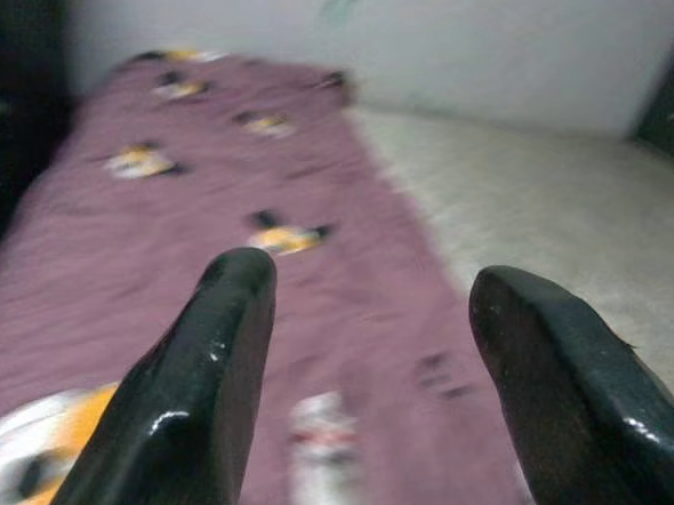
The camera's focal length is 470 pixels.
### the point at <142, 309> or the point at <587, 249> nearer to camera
point at <142, 309>

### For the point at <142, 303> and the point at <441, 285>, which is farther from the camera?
point at <441, 285>

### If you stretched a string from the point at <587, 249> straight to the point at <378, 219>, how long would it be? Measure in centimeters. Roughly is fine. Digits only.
44

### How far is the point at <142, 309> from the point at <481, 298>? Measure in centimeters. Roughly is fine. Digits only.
55

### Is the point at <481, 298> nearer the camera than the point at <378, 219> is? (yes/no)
yes

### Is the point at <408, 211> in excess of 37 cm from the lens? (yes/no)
yes

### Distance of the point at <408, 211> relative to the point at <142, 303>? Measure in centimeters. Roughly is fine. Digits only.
51

